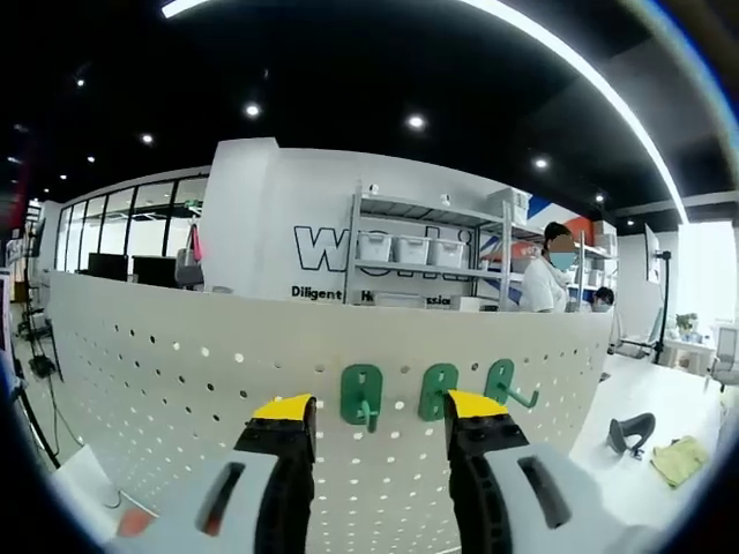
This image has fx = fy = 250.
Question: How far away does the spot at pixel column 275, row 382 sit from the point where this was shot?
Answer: 0.13 metres

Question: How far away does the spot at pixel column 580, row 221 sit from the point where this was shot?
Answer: 3.13 metres

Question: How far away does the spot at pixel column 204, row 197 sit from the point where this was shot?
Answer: 2.03 metres

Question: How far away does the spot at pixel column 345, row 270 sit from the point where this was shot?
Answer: 2.54 metres

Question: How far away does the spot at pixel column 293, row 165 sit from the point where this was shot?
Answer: 2.37 metres

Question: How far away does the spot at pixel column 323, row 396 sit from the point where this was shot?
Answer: 0.14 metres

